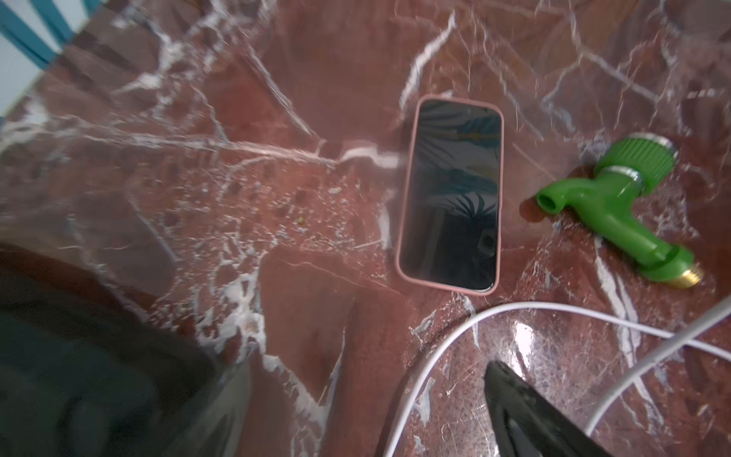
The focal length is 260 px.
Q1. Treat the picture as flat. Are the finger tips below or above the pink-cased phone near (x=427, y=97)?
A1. Below

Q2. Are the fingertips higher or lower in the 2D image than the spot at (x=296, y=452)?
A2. Higher

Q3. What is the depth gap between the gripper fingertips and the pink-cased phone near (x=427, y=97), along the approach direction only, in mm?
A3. Approximately 184 mm

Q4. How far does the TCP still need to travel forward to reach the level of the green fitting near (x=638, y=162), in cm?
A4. Approximately 11.8 cm

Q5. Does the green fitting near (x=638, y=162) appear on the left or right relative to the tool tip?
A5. Right

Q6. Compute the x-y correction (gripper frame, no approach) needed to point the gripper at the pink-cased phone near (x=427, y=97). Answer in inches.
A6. Right by 2.2 in, up by 3.2 in

